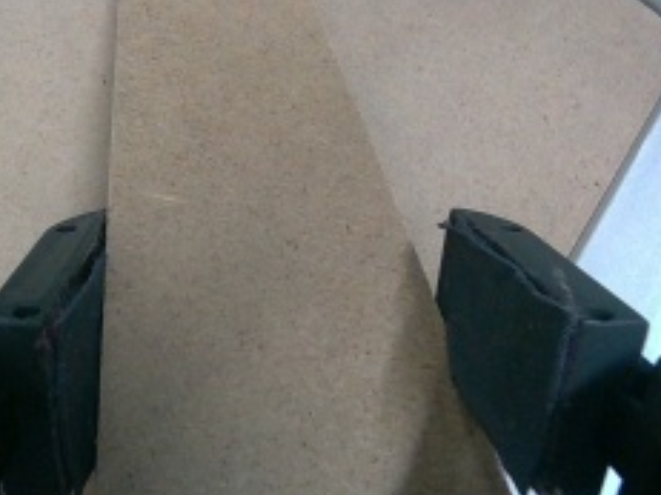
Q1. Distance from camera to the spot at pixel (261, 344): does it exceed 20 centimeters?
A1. nope

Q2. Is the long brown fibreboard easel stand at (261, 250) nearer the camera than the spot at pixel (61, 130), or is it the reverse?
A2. The nearer one is the long brown fibreboard easel stand at (261, 250).

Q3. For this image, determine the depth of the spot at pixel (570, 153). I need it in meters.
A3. I'd say 0.192 meters.

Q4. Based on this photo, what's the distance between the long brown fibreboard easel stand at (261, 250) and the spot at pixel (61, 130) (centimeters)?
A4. Approximately 8.3 centimeters.

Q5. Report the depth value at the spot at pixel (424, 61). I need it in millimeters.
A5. 195 millimeters, roughly.

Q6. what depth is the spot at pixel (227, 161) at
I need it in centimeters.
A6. Its depth is about 10.2 centimeters.

